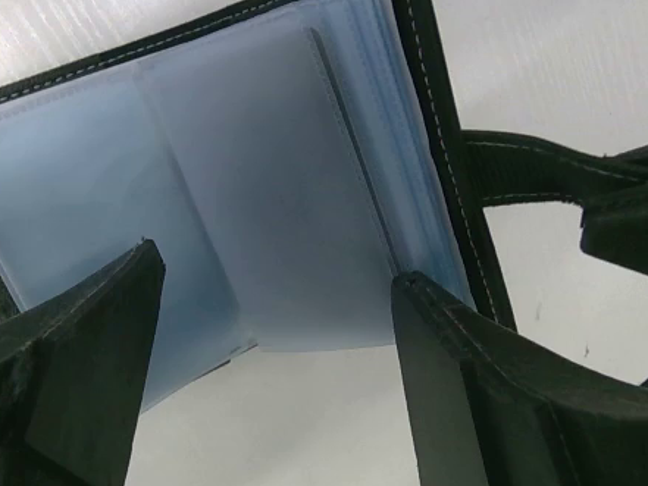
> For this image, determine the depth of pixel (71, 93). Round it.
15 cm
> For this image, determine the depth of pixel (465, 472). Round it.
9 cm
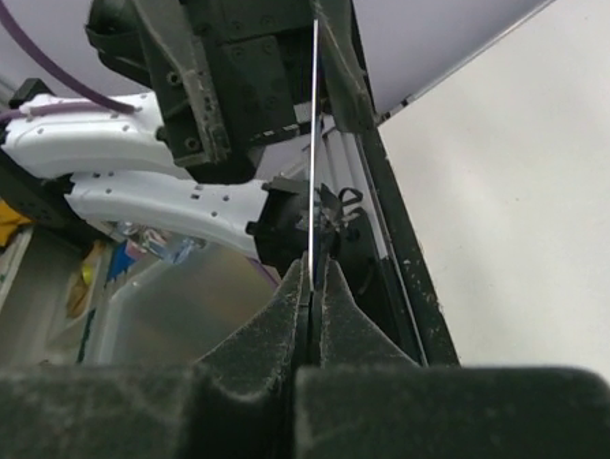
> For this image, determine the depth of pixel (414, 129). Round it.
67 cm
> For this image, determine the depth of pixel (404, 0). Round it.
66 cm
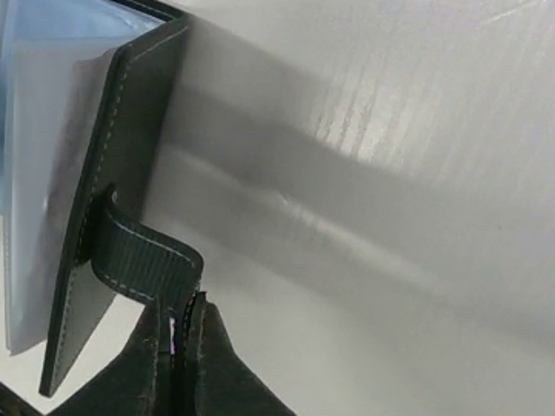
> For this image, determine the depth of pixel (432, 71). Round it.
17 cm
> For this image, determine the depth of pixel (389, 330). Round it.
19 cm
